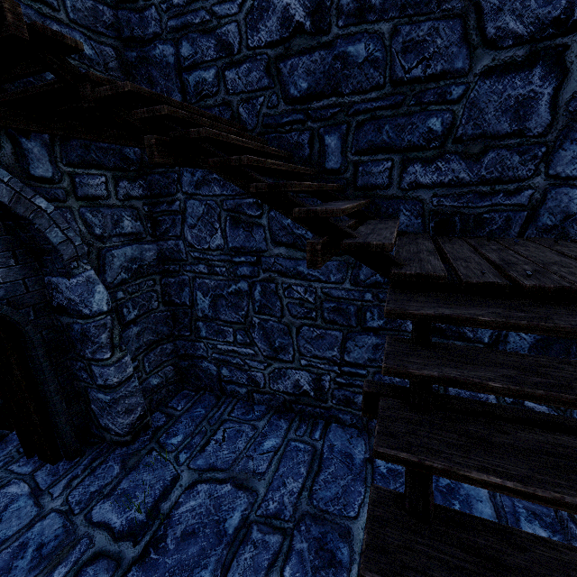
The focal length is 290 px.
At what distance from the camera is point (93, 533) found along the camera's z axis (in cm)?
345

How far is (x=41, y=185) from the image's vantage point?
3424 mm

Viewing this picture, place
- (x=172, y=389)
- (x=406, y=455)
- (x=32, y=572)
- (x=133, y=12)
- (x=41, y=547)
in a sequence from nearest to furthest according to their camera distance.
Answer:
(x=406, y=455) → (x=32, y=572) → (x=41, y=547) → (x=133, y=12) → (x=172, y=389)

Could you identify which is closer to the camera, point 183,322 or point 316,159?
point 316,159

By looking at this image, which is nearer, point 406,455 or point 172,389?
point 406,455

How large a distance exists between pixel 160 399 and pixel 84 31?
5723 millimetres

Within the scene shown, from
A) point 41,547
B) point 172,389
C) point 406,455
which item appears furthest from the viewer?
point 172,389

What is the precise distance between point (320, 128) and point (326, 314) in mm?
2509

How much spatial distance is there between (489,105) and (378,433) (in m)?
3.46

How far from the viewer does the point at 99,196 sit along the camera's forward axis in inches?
161

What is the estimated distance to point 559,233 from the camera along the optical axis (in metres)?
3.07

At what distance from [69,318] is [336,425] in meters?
4.39

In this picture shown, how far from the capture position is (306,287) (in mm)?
4344

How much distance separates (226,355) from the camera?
5359mm

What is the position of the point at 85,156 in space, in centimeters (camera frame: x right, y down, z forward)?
(-272, -176, 385)

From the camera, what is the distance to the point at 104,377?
4195mm

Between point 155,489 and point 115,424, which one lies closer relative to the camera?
point 155,489

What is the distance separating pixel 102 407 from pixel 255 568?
3.08 meters

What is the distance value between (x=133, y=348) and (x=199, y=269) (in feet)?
5.61

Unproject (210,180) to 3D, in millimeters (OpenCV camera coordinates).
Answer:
(-1184, -1635, 4379)

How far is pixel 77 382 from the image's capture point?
14.6ft

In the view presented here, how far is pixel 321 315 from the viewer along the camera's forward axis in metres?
4.39

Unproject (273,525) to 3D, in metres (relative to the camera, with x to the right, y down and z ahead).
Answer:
(-0.18, 2.84, 3.46)
